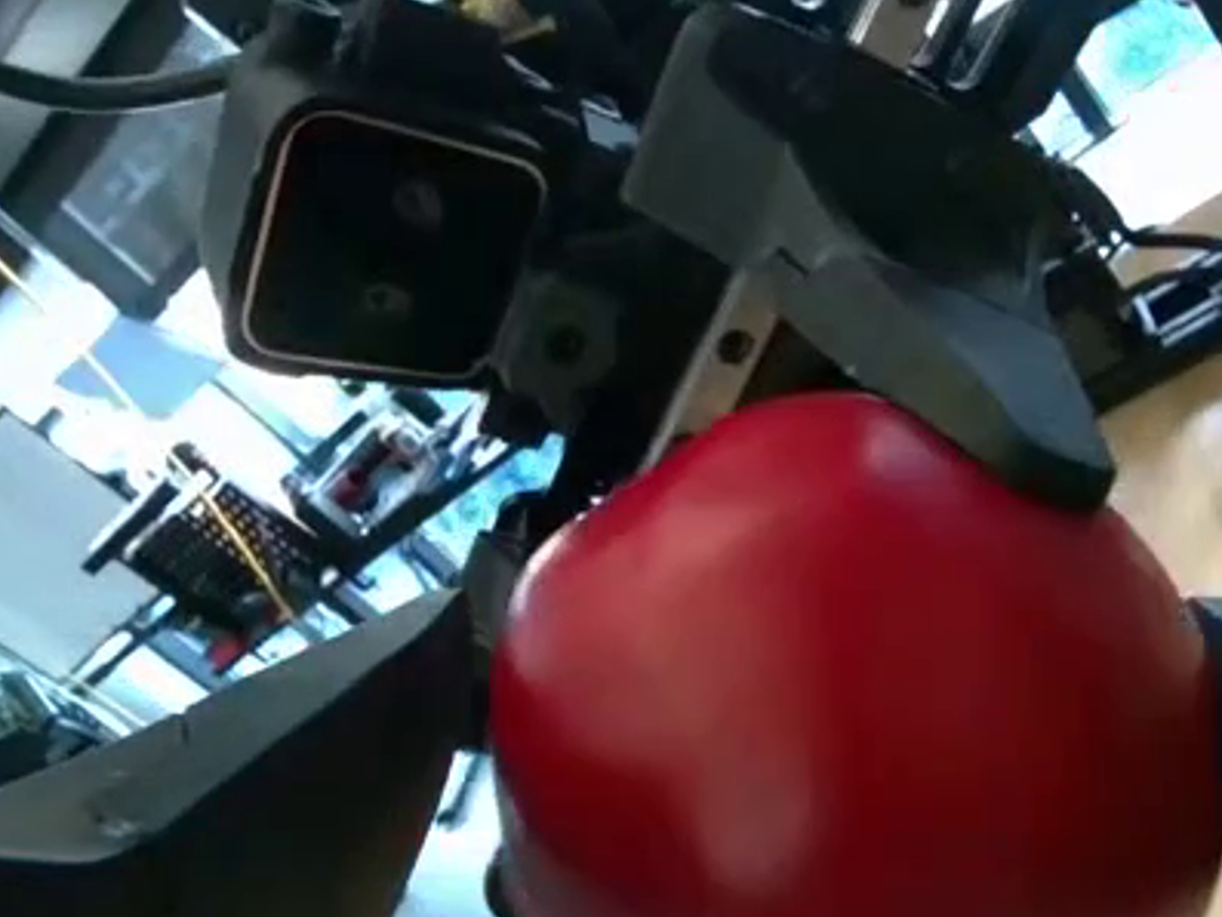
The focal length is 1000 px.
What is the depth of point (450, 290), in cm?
17.0
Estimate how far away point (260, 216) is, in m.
0.15
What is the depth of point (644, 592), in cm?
8.9
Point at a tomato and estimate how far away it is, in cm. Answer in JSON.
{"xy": [851, 724], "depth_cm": 8.1}
